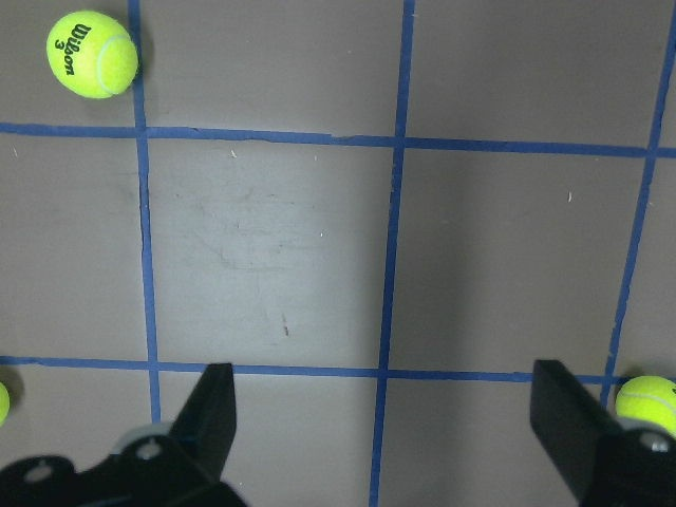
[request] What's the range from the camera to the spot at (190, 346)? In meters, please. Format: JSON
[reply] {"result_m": 0.507}
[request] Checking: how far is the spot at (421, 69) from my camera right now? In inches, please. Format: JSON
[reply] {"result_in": 17.5}
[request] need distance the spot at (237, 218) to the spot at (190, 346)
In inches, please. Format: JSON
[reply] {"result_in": 5.7}
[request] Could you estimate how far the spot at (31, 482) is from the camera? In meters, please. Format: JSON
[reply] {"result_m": 0.089}
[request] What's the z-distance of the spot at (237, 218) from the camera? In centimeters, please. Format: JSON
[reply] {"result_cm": 47.5}
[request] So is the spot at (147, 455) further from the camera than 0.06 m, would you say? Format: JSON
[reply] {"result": true}
